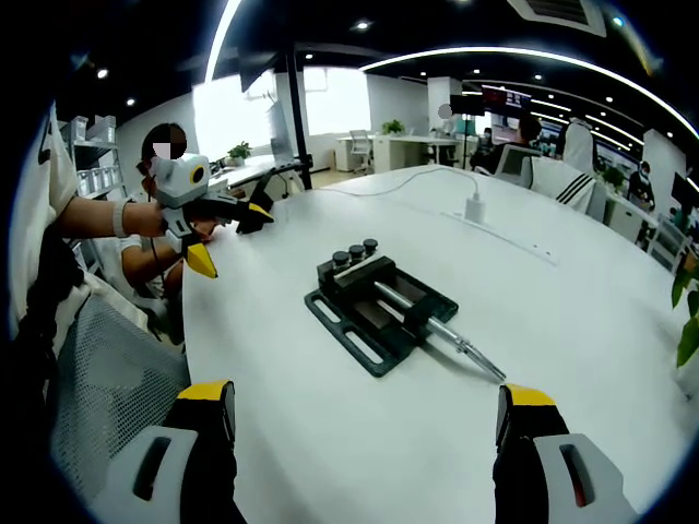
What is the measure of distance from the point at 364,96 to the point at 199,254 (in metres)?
5.621

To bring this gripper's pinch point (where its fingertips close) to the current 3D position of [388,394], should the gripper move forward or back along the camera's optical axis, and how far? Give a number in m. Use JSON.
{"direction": "forward", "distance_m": 0.067}

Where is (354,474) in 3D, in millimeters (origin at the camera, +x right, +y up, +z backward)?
(-5, -156, -133)

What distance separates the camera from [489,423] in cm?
15.2

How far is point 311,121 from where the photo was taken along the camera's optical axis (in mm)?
3966

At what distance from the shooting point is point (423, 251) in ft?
1.263

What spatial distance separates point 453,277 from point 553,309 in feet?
0.542

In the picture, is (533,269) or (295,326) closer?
(295,326)

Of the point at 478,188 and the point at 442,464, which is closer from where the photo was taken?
the point at 442,464

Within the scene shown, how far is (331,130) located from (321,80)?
1.244 metres

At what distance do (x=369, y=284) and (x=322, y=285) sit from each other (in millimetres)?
64

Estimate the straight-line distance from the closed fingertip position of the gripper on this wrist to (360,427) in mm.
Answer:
80

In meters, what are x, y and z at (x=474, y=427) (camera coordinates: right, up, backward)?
(0.099, -0.132, -0.153)

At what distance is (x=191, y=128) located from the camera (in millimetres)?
2787

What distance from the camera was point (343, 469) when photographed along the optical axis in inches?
5.39

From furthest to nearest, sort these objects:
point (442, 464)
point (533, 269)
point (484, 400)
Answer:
point (533, 269) → point (484, 400) → point (442, 464)

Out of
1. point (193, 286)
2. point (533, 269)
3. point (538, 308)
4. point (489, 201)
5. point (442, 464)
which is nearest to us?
point (442, 464)

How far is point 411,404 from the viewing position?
182 mm

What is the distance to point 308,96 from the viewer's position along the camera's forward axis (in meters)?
3.627

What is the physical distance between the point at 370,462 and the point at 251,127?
4.942m

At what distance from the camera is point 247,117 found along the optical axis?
3.279 metres

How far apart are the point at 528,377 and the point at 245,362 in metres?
0.309

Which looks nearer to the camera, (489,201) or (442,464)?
(442,464)

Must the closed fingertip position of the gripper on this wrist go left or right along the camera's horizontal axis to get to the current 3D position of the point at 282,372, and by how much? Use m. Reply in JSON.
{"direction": "left", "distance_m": 0.085}

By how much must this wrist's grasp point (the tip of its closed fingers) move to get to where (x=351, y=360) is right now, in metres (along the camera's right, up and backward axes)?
(-0.014, -0.025, -0.101)

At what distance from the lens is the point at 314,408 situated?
18.4 cm

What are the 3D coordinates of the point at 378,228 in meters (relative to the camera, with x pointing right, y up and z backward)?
(0.037, 0.098, -0.470)
